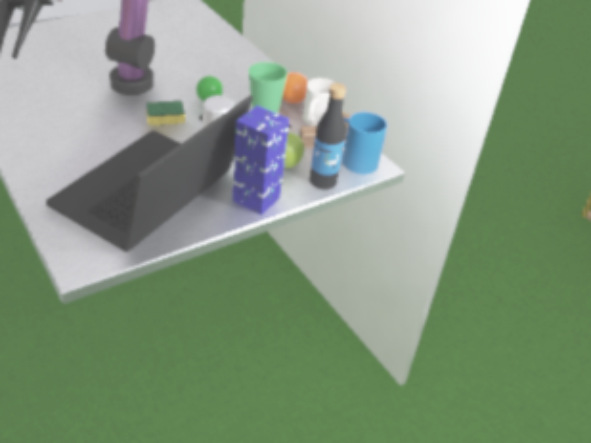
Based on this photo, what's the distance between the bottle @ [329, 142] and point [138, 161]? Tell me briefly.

Roughly 0.41 m in a straight line.

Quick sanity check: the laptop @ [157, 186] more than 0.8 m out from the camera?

Yes

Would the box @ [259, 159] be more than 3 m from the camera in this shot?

No

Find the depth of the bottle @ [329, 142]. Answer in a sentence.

That's 1.41 m.

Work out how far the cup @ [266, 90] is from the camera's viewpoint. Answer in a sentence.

I'd estimate 1.61 m.

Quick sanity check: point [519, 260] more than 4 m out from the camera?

No

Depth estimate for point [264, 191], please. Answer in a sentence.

That's 1.37 m.

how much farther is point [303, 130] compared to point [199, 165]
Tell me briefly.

Just about 0.24 m.

